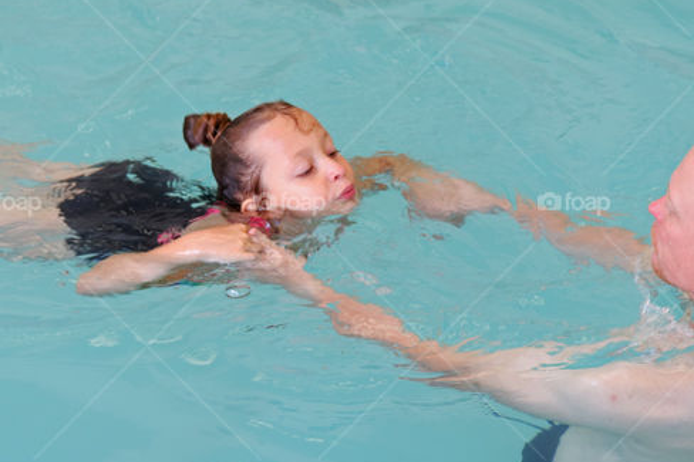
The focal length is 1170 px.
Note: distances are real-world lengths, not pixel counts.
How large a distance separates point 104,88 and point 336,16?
3.65 feet

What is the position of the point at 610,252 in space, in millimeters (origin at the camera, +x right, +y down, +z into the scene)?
(809, 66, 3663)

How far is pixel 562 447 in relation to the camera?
3.05 meters

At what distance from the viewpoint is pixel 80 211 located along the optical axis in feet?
12.8

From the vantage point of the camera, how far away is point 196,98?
15.3ft

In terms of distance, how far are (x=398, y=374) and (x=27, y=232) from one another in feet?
4.45

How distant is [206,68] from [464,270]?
1.52 m

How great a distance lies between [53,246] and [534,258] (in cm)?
161

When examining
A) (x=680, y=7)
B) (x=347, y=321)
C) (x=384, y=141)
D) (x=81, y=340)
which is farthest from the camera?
(x=680, y=7)

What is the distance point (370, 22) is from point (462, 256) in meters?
1.55

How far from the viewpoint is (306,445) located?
11.2 feet

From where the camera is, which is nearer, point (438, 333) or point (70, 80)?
point (438, 333)

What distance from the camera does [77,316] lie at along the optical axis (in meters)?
3.71

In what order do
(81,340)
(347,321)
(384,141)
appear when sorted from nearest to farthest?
(347,321) → (81,340) → (384,141)

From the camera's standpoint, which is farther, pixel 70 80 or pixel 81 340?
pixel 70 80

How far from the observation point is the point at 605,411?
2.72m

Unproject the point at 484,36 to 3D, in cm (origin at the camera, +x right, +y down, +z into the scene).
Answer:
(59, -84, 510)

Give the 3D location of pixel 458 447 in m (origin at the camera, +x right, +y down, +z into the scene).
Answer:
(0.32, 0.63, 3.45)

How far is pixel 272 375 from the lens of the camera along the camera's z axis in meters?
3.54

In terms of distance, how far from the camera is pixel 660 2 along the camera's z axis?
5.40m

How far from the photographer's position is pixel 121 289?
3.46 m

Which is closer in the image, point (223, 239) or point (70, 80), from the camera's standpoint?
point (223, 239)

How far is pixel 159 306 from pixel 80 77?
1376mm
